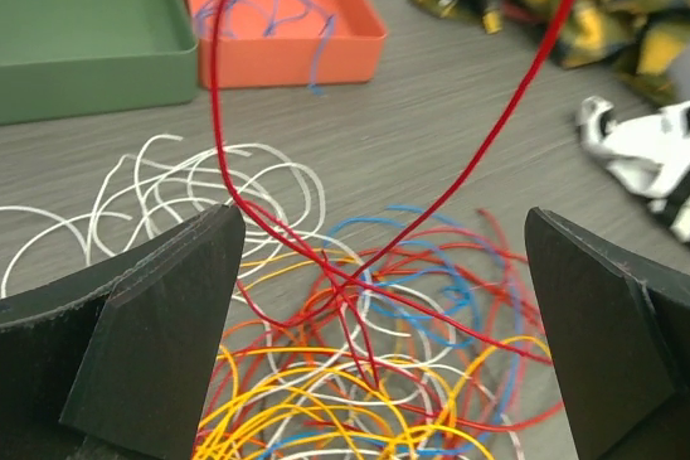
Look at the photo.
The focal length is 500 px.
(1) The green tray @ (93, 37) lands on which side, left or right, if the image is flipped top-to-bottom?
Solution: left
(2) A card covers exactly one half of the image, left or right. Which half must it be if the green tray @ (93, 37) is hidden?
Solution: left
